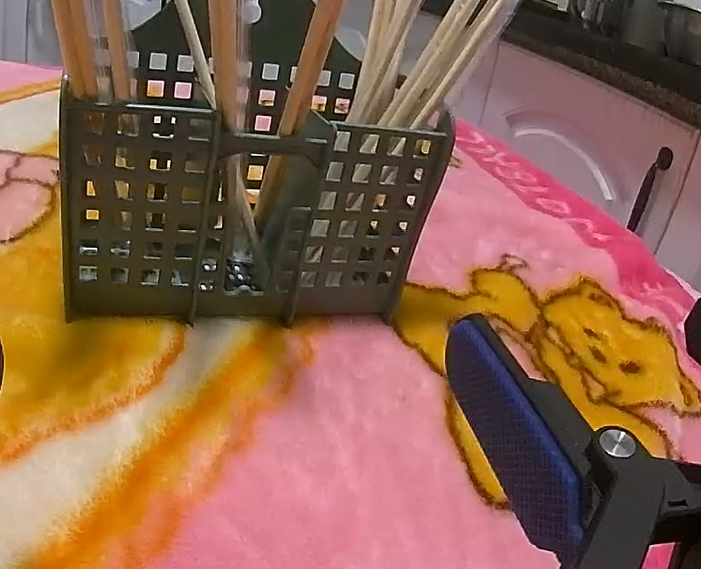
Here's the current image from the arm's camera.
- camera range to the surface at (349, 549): 0.18 m
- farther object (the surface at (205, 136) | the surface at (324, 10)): the surface at (205, 136)
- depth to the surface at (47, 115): 0.43 m
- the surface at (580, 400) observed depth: 0.28 m
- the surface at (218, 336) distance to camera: 0.25 m
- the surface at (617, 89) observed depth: 0.57 m
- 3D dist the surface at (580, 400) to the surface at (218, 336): 0.19 m
